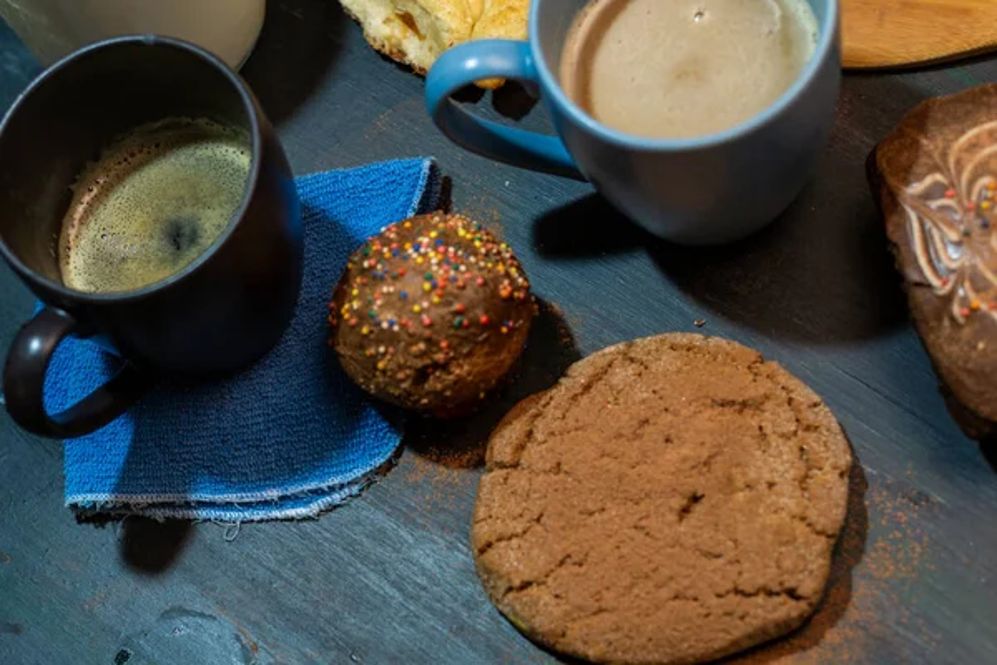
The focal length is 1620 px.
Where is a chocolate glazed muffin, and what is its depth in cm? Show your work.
Position in the image: (431, 315)
Edge pixels: (349, 374), (512, 253)
Span in pixels = sqrt((512 - 349)^2 + (374 - 253)^2) = 203 px
Actual span: about 5.6 cm
Distance = focal length * actual span / span in pixels = 1620 * 5.6 / 203 = 44.7 cm
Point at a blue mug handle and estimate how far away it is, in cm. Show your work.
Position in the image: (487, 130)
Edge pixels: (444, 54), (579, 178)
Span in pixels = sqrt((579 - 444)^2 + (178 - 54)^2) = 183 px
Actual span: about 5.2 cm
Distance = focal length * actual span / span in pixels = 1620 * 5.2 / 183 = 46.0 cm
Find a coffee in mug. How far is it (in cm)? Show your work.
Position in the image: (152, 203)
Edge pixels: (62, 278), (243, 130)
Span in pixels = sqrt((243 - 62)^2 + (278 - 130)^2) = 234 px
Actual span: about 6.8 cm
Distance = focal length * actual span / span in pixels = 1620 * 6.8 / 234 = 47.1 cm
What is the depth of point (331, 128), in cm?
52.4
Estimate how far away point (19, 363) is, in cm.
42.7
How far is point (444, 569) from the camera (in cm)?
46.6
